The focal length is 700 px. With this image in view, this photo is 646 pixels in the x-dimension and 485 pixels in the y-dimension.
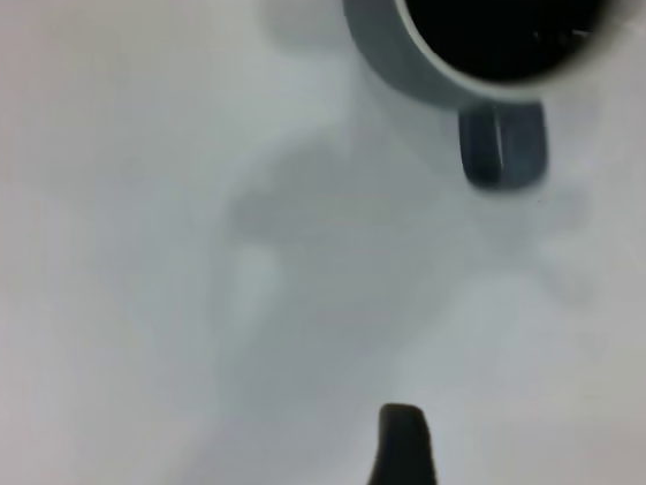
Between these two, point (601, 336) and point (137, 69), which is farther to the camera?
point (601, 336)

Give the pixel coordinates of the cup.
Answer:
[409, 66]

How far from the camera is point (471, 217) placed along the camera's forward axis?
0.33m

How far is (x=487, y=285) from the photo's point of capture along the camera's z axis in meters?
0.34

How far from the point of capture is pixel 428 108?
310 millimetres

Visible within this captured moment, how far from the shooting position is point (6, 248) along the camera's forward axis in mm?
317

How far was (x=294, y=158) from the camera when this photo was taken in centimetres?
31.4

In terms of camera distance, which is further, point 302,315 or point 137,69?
point 302,315

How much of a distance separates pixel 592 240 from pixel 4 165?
0.27m

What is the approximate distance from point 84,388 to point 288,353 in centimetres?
10.1

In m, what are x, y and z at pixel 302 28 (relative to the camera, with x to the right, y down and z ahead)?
(-0.009, -0.090, 0.298)

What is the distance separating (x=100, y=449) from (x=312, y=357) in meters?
0.12

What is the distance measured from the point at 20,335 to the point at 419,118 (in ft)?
0.69

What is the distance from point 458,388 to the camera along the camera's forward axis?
354 millimetres

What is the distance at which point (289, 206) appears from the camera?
32.1 cm

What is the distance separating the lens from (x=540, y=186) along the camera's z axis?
32.7cm

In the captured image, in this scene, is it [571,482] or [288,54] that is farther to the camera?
[571,482]

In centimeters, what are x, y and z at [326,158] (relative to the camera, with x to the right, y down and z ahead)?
(0.2, -3.8, 31.5)
